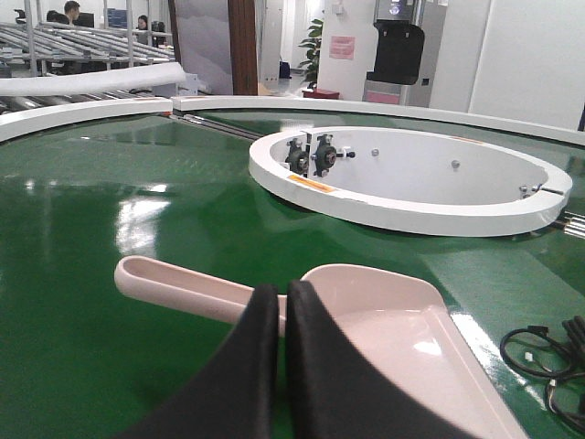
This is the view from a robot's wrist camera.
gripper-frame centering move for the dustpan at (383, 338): right by 9 cm, down by 18 cm
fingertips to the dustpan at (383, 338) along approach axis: 22 cm
